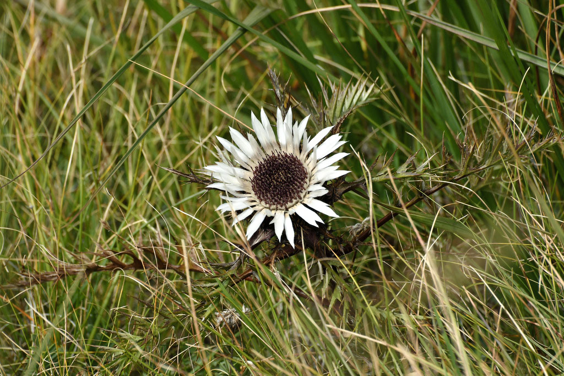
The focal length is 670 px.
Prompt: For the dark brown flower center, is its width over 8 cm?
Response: no

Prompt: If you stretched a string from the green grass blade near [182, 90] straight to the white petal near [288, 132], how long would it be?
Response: 8 cm

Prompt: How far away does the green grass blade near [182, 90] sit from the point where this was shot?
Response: 42 cm

